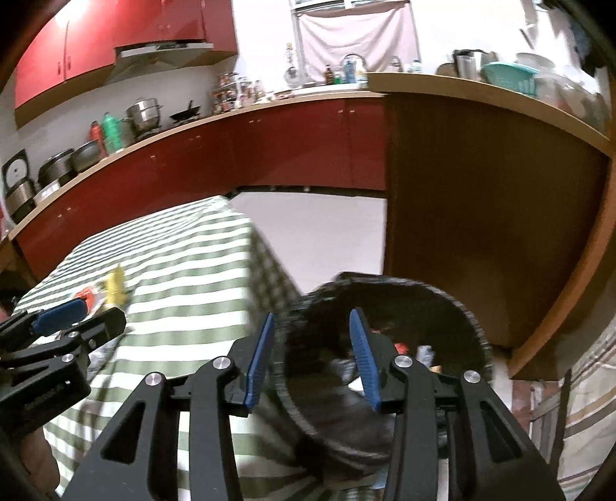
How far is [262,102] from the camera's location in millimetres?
1697

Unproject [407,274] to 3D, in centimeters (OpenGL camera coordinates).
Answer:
(24.9, -3.7, -57.8)

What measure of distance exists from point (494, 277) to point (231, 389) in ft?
2.05

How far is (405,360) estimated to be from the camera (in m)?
0.08

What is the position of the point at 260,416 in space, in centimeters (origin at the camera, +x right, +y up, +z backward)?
(-3.2, -9.7, -12.2)

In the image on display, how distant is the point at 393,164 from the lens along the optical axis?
43.1cm

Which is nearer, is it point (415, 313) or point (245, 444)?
point (245, 444)

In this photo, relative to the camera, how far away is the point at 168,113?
152.7cm

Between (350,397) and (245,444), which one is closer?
(245,444)

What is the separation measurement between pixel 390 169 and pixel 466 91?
0.23m

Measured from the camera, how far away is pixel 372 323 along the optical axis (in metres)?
0.31

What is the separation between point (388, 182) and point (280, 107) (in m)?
1.38

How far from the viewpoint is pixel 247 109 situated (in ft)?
4.95

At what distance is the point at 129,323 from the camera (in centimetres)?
18.0

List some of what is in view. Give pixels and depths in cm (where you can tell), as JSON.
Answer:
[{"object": "curtained window", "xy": [354, 42]}, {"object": "tap", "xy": [352, 62], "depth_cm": 144.3}, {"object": "teal basket", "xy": [508, 77]}, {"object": "wok", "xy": [186, 112], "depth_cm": 147.5}]

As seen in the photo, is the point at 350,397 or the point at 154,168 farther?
the point at 154,168

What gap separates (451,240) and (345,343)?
35.2cm

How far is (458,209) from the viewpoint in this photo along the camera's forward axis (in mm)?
418
